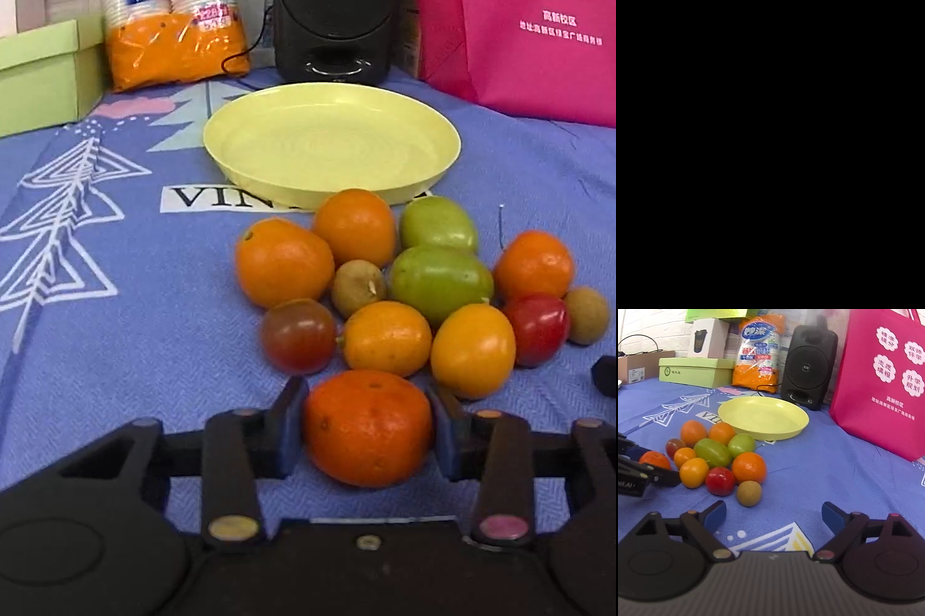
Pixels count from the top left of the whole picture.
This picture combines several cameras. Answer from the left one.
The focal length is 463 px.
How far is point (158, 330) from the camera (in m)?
0.182
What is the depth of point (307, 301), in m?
0.179
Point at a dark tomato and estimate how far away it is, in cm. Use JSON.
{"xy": [298, 336], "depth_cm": 16.8}
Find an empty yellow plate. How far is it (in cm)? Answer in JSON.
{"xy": [331, 142], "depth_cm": 33.7}
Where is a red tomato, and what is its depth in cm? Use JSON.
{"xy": [536, 328], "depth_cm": 17.4}
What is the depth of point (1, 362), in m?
0.149
